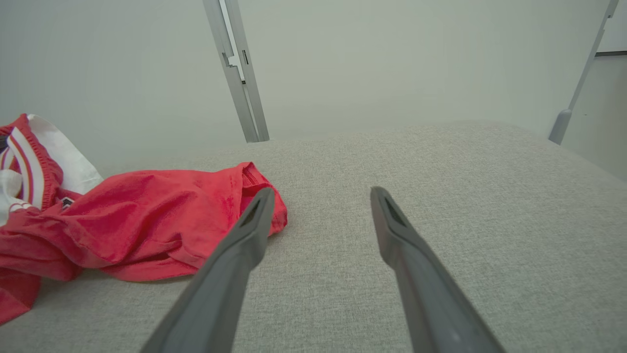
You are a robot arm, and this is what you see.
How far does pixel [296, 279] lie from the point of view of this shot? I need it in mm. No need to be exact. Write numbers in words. Two hundred two millimetres
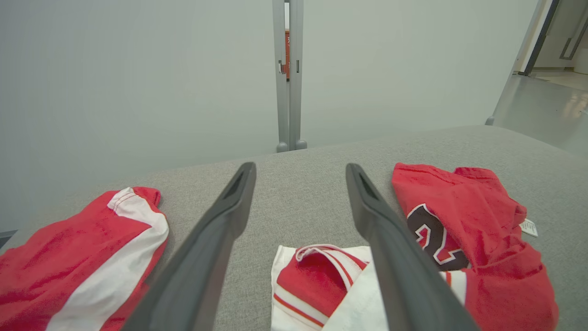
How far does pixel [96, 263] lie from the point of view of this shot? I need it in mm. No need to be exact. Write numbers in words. One hundred seventy-nine millimetres
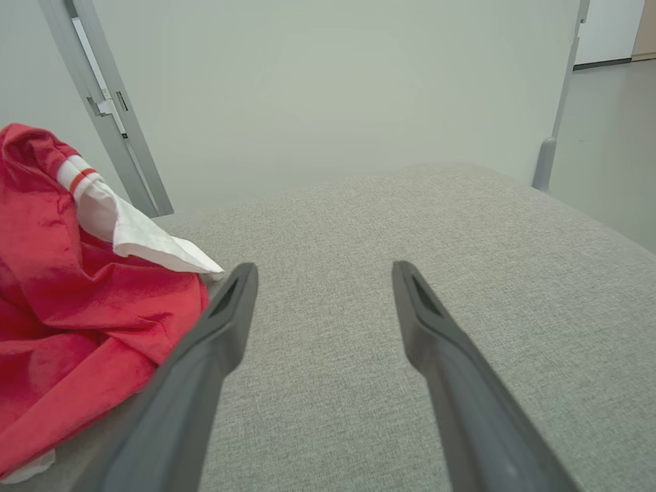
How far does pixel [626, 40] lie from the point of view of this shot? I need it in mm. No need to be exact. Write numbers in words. Two thousand six hundred twenty-nine millimetres
